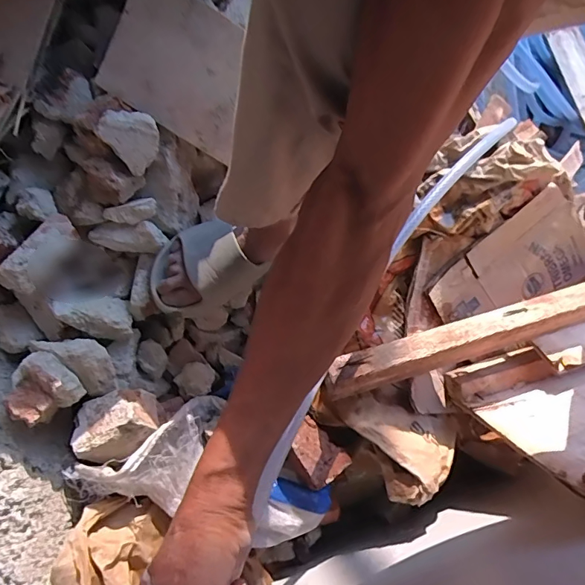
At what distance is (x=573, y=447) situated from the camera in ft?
1.76

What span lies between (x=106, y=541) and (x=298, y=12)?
588mm

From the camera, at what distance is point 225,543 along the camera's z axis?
0.27 meters

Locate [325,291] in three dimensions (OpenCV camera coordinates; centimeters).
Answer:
(2.2, -0.1, 29.5)

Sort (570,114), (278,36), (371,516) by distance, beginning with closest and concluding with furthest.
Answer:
1. (278,36)
2. (371,516)
3. (570,114)

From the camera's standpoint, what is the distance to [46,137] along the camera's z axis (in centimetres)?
55.8

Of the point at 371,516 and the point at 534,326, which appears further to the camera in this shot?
the point at 371,516

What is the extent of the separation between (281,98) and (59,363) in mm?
441

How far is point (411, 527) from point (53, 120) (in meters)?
0.76

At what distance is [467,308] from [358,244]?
1.613 feet

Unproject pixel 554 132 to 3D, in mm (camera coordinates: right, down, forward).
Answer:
(666, -407, 1105)

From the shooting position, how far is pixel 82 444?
21.74 inches

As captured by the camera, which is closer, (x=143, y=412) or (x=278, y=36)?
(x=278, y=36)

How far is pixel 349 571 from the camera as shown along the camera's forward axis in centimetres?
56.4

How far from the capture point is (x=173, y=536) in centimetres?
27.0

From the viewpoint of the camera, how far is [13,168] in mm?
576

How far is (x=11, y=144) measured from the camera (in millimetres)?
577

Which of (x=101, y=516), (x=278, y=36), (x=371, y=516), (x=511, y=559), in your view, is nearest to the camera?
(x=278, y=36)

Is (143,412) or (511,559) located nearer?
(511,559)

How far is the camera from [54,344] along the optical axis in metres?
0.57

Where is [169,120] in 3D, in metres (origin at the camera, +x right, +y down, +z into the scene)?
(-0.160, -0.222, 0.562)

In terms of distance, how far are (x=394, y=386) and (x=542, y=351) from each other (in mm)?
246

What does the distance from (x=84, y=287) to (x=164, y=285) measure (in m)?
0.12
